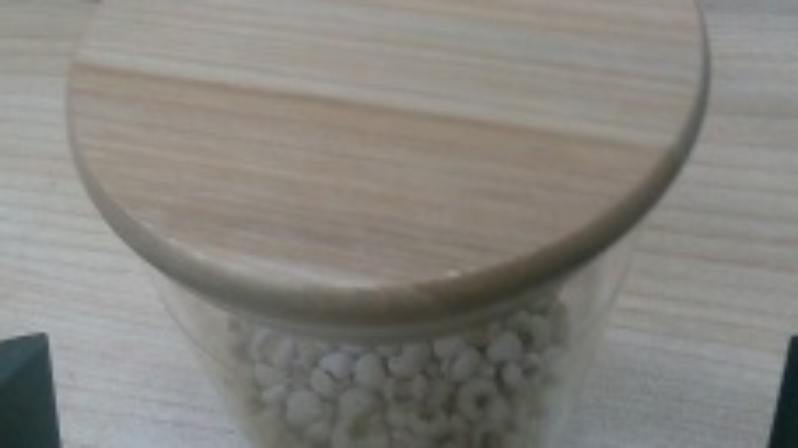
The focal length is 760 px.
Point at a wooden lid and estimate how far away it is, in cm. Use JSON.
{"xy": [390, 75], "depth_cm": 7.5}
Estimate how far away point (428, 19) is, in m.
0.078
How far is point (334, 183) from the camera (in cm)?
6.9
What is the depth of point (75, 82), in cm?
7.9
